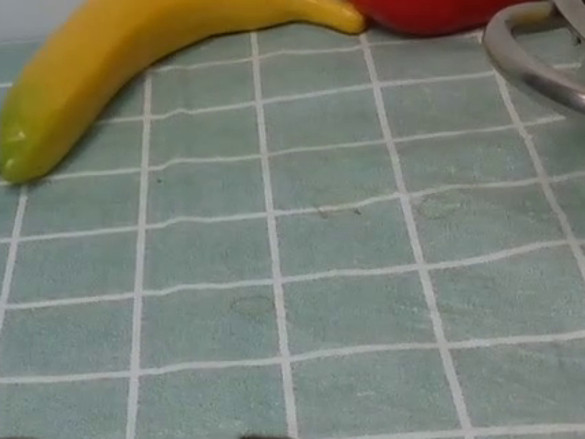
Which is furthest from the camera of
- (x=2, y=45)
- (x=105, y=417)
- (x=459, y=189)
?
(x=2, y=45)

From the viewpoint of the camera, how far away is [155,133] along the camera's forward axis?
1.642 feet

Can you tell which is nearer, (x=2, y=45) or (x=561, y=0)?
(x=561, y=0)

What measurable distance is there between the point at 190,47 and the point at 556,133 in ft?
0.563

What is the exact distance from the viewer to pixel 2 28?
0.589 metres

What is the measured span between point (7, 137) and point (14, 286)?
71 millimetres

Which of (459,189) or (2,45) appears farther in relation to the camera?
(2,45)

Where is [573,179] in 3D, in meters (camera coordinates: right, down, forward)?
(0.096, -0.014, 0.448)

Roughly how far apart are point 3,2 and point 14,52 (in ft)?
0.098

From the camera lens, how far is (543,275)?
1.340 feet

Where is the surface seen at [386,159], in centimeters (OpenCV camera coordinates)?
(3.4, -2.2, 47.0)

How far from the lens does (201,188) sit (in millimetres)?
466

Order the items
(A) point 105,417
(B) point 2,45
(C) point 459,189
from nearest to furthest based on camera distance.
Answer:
(A) point 105,417 → (C) point 459,189 → (B) point 2,45

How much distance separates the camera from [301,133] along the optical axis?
49.0cm

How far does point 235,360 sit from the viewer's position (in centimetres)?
38.6

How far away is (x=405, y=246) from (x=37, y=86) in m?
0.159

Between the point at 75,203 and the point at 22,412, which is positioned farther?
the point at 75,203

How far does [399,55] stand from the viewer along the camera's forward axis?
20.96 inches

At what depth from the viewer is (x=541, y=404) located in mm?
363

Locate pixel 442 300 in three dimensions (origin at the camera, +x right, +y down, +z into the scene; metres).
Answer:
(0.047, 0.026, 0.404)

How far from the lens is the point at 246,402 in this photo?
0.370 metres

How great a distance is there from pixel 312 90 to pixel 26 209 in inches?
5.16

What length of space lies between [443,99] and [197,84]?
0.104 metres
